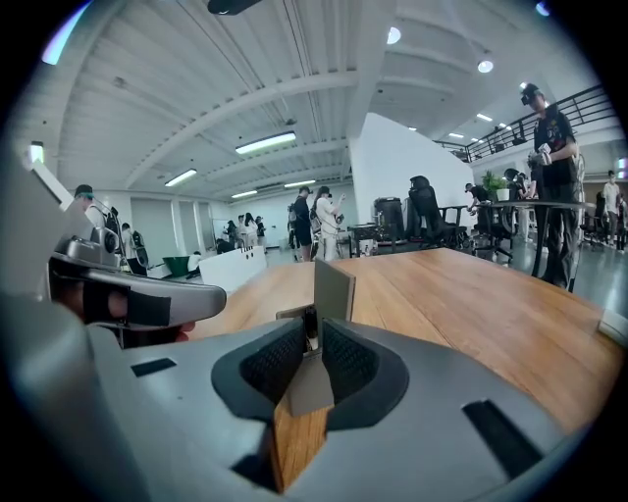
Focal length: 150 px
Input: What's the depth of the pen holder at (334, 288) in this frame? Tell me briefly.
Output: Somewhere near 0.14 m.
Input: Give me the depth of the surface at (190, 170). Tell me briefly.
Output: Its depth is about 2.40 m.
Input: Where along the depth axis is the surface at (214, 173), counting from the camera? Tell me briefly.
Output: Somewhere near 3.34 m.
